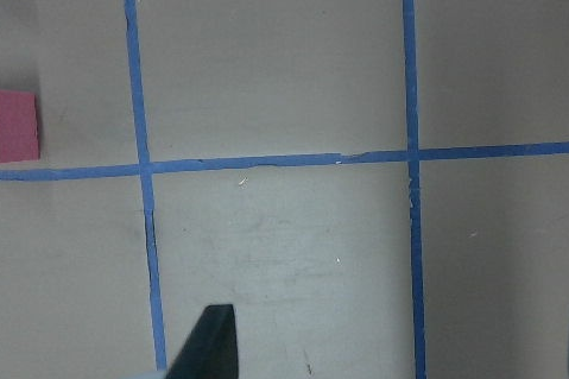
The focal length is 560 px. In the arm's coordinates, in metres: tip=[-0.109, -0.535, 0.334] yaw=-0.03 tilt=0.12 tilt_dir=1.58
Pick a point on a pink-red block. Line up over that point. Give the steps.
Pink-red block: pixel (5, 136)
Going straight down, the gripper lands at: (386, 188)
Error right in the picture: about -0.315 m
Error up in the picture: about 0.052 m
Picture right, in the arm's axes = (cos(yaw), sin(yaw)) = (cos(-0.03), sin(-0.03)) = (1.000, -0.030)
Picture up, in the arm's axes = (-sin(yaw), cos(yaw)) = (0.030, 1.000)
Move = error right * picture right + error up * picture up = -0.315 * (1.000, -0.030) + 0.052 * (0.030, 1.000) = (-0.313, 0.061) m
New position = tip + move = (-0.109, -0.535) + (-0.313, 0.061) = (-0.422, -0.474) m
Length of the move = sqrt((-0.313)^2 + 0.061^2) = 0.319 m
Lined up before moving (within 0.02 m)? 0.319 >= 0.02, so no
